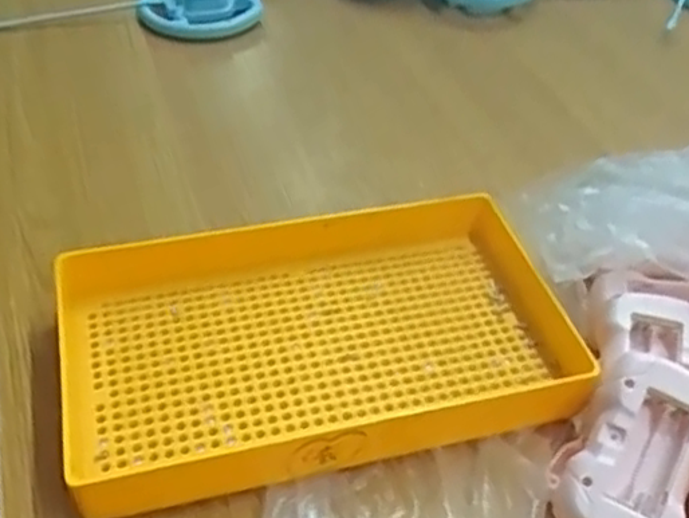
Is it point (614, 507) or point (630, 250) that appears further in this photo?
point (630, 250)

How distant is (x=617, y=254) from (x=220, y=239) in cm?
21.2

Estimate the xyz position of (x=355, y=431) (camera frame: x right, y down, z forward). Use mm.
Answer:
(5, 76, 379)

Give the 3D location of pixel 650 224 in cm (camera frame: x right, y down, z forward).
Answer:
(15.8, -1.8, 43.8)

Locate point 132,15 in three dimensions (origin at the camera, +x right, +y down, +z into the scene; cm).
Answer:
(-18.1, -20.8, 74.9)

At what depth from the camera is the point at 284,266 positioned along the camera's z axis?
0.493 m

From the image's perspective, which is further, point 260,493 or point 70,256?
point 70,256

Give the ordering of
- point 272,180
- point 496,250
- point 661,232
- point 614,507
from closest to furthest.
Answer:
1. point 614,507
2. point 661,232
3. point 496,250
4. point 272,180

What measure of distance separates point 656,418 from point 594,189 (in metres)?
0.129

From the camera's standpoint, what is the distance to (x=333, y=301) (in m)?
0.479

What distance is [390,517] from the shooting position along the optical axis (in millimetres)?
386

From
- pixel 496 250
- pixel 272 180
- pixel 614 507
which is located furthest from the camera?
pixel 272 180

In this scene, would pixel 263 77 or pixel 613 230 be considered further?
pixel 263 77

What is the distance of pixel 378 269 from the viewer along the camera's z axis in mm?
490

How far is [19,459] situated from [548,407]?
0.250 metres

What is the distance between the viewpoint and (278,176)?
691 millimetres

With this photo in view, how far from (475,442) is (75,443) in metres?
0.184

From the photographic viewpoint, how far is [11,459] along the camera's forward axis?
15.80 inches

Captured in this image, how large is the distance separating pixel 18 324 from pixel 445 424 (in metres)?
0.235

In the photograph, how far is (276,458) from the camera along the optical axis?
37.4 cm

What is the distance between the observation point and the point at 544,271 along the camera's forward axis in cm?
45.8

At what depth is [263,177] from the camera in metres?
0.675

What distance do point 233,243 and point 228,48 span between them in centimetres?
31.7
